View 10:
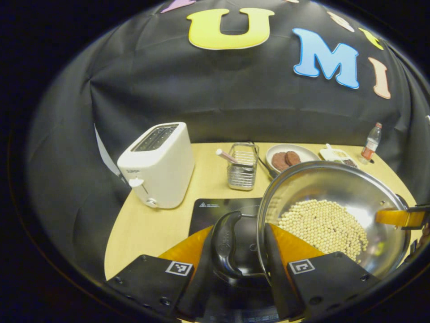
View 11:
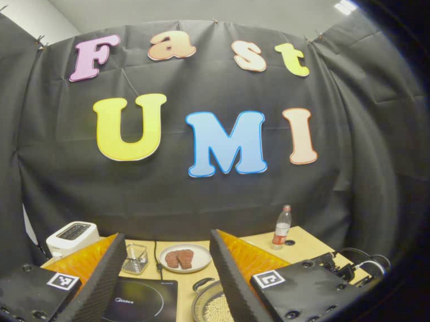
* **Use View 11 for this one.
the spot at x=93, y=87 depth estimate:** 0.697 meters
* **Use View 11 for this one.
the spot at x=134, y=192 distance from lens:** 0.709 meters
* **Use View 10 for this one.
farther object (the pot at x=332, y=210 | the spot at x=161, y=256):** the pot at x=332, y=210
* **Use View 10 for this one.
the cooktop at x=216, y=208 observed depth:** 0.252 meters
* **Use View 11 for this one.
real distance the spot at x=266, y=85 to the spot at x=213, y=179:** 0.646 meters
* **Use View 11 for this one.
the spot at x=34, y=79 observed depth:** 0.562 meters
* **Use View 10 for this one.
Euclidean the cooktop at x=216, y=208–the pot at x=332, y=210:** 0.210 meters
